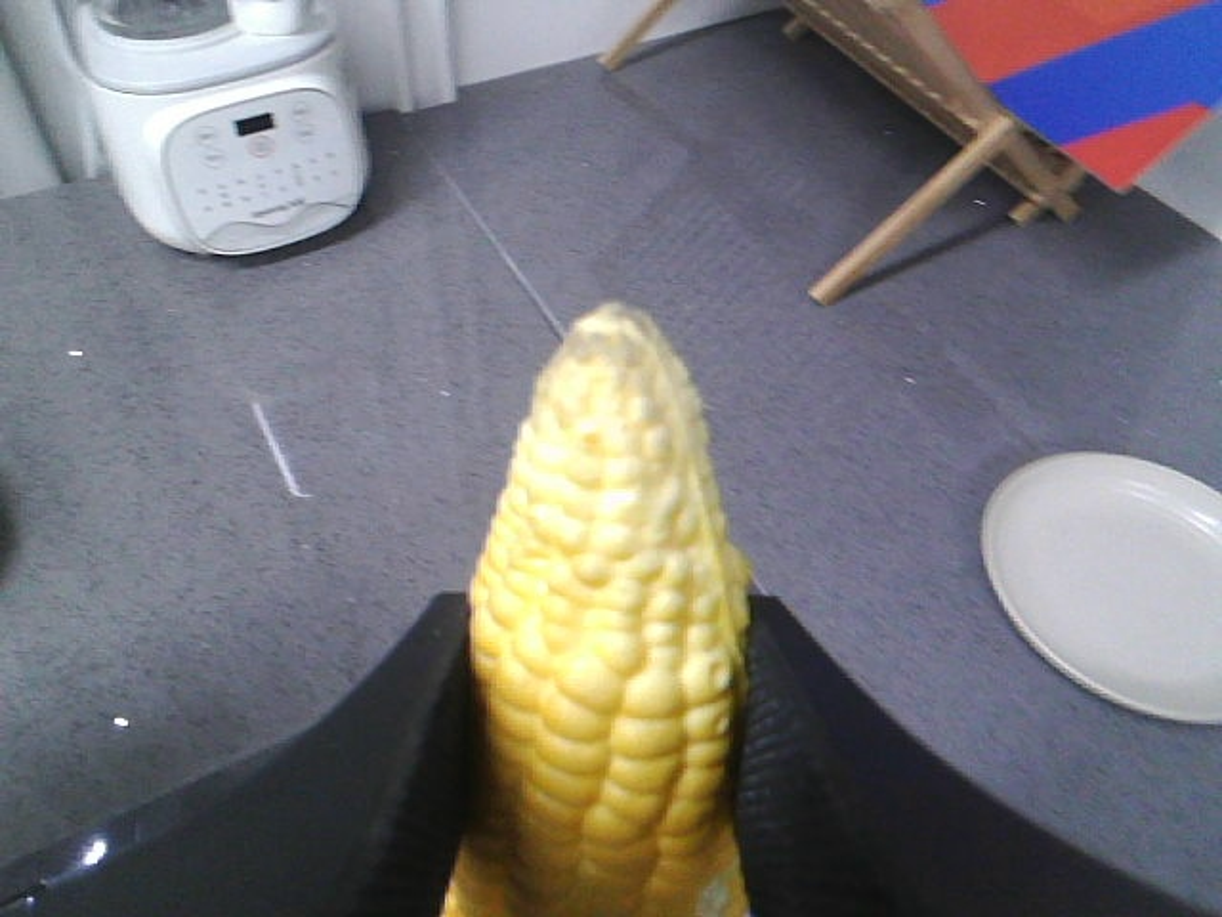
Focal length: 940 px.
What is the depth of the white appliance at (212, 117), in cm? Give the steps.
Actual span ≈ 19.0 cm
Endpoints: (103, 142), (349, 87)
Span in pixels = sqrt((349 - 103)^2 + (142 - 87)^2) = 252 px
Distance = focal length * actual span / span in pixels = 940 * 19.0 / 252 = 70.9 cm
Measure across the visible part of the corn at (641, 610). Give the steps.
Actual span ≈ 3.2 cm
Endpoints: (472, 610), (745, 611)
Span in pixels = sqrt((745 - 472)^2 + (611 - 610)^2) = 273 px
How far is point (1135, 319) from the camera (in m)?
0.778
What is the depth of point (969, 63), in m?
0.714
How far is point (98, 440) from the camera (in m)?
0.695
